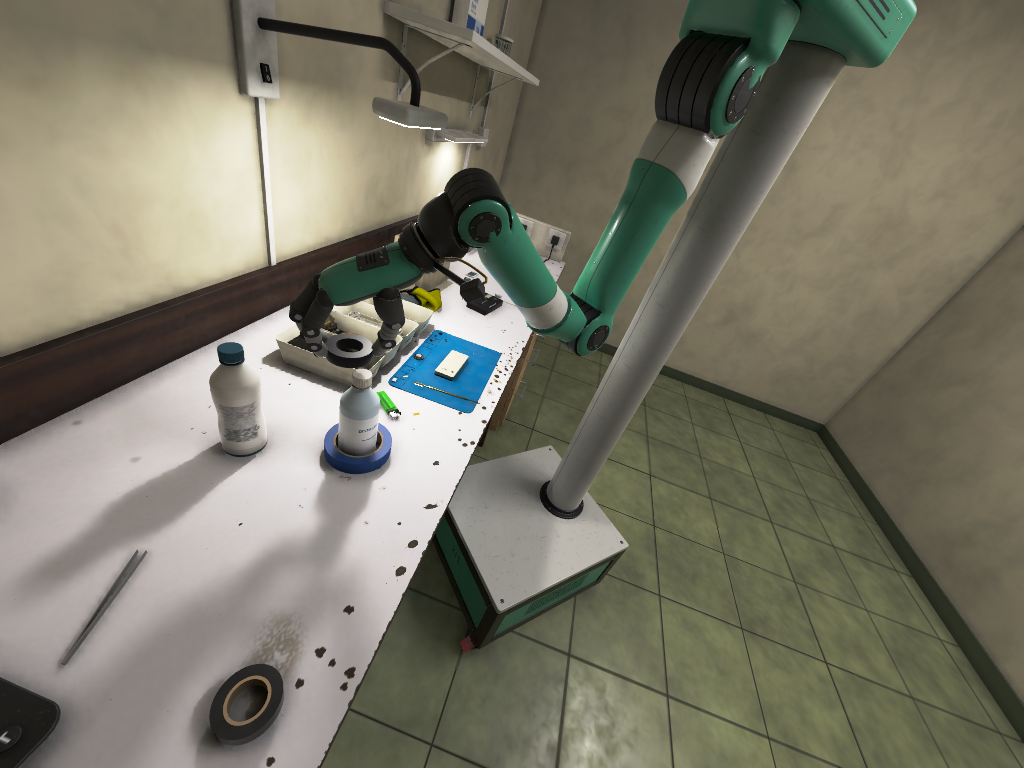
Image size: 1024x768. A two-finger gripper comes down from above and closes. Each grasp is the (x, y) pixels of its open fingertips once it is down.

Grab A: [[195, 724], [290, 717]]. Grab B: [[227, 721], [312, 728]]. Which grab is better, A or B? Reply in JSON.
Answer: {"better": "A", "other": "finger_hits_object"}

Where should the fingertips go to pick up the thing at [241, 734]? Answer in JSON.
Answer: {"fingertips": [[199, 739], [293, 675]]}

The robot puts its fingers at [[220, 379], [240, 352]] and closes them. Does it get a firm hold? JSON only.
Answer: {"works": true}

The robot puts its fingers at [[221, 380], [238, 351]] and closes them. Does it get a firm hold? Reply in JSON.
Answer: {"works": true}

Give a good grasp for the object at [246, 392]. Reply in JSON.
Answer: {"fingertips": [[199, 368], [263, 368]]}

